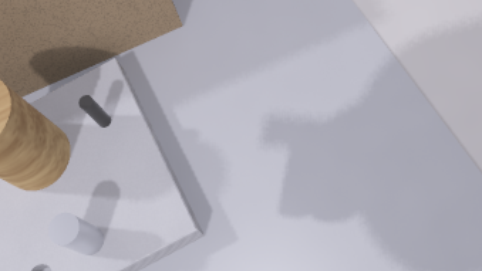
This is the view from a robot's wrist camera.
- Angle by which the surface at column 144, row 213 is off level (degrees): 0
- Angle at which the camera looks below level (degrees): 67
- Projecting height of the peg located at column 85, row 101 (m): 0.02
